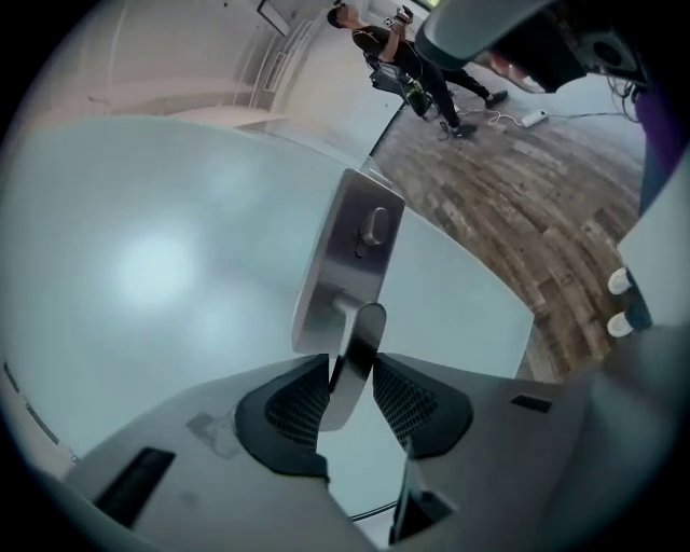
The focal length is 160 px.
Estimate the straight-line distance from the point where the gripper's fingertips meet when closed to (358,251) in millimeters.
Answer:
77

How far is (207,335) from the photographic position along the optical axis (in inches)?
15.45

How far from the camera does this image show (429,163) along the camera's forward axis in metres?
1.535

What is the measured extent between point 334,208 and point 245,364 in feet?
1.709

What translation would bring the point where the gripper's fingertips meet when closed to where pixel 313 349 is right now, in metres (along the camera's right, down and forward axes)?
(-0.037, 0.011, 0.021)

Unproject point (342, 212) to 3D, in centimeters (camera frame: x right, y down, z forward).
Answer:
(-0.4, -5.1, 13.0)

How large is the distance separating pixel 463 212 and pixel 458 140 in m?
0.942

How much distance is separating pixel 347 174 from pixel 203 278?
63.2cm

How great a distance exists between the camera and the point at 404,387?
67 mm

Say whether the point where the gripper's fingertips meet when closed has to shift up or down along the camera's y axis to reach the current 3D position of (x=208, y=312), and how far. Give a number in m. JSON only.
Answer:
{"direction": "down", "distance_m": 0.071}

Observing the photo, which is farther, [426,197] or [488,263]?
[426,197]

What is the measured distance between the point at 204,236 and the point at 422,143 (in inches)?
102.40

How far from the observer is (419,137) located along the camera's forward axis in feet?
6.070

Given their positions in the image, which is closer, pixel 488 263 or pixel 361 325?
pixel 361 325

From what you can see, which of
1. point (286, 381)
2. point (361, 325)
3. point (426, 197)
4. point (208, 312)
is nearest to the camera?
point (286, 381)

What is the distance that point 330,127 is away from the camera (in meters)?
3.044

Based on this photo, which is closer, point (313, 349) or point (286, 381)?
point (286, 381)

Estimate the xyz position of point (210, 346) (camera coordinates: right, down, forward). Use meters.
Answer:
(-0.410, 0.218, 0.381)

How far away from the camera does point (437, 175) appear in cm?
138.3

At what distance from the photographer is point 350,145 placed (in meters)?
3.384

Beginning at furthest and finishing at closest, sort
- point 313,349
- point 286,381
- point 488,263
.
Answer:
point 488,263 → point 313,349 → point 286,381

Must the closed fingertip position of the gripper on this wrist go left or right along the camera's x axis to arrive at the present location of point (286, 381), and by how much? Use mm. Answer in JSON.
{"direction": "left", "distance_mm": 35}

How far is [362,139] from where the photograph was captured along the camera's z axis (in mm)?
3385

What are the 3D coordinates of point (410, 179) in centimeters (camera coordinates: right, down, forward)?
(79.0, -119.6, 181.3)

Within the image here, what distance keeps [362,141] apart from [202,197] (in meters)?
4.246

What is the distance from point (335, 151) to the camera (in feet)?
7.560

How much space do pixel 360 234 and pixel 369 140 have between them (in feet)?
15.510
